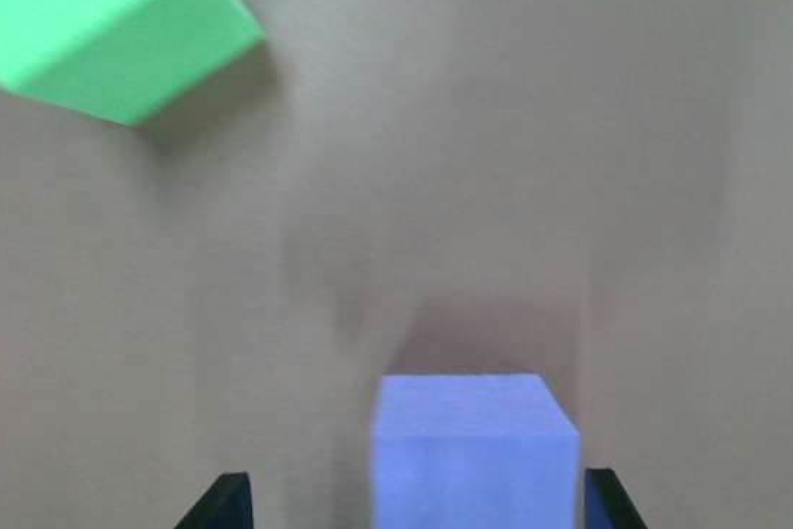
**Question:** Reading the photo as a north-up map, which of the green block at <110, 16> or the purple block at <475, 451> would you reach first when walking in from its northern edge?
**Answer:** the green block

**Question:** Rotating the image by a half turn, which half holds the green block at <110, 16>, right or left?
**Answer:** right

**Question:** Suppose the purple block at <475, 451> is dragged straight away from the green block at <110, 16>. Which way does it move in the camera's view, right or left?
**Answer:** right

